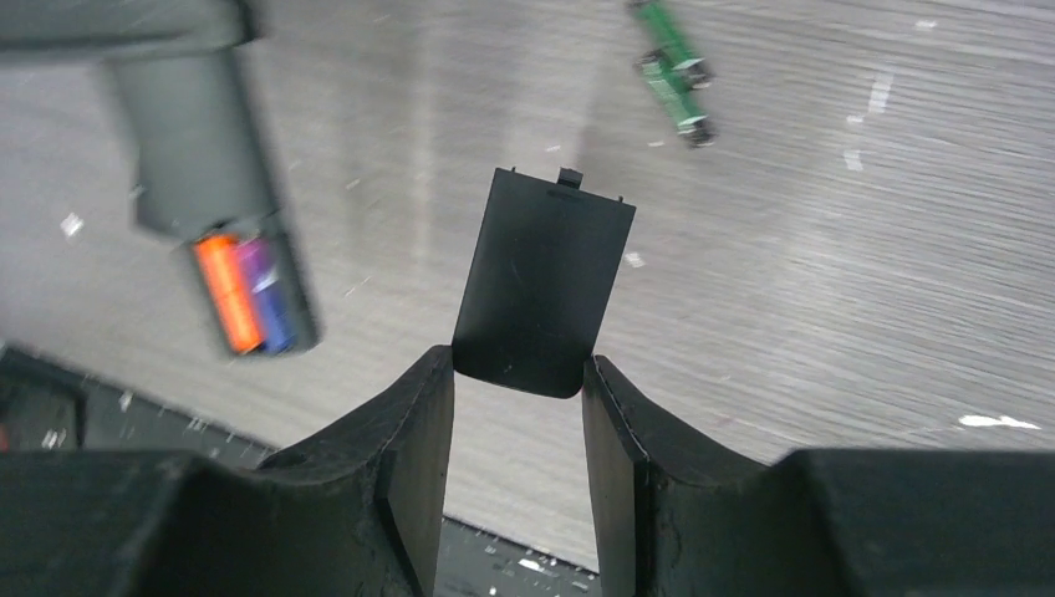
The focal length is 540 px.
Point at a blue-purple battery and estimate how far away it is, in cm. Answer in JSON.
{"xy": [254, 255], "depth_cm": 17.9}
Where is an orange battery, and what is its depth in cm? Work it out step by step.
Location: (214, 249)
Edge pixels: (213, 236), (251, 349)
Size in pixels = √((251 − 213)² + (349 − 236)²) = 119 px
Actual size ≈ 4.2 cm
Distance from the camera = focal length × actual size / size in pixels = 540 × 4.2 / 119 = 19.1 cm
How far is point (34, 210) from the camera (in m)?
0.326
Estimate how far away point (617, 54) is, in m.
0.224
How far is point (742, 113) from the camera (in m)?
0.219
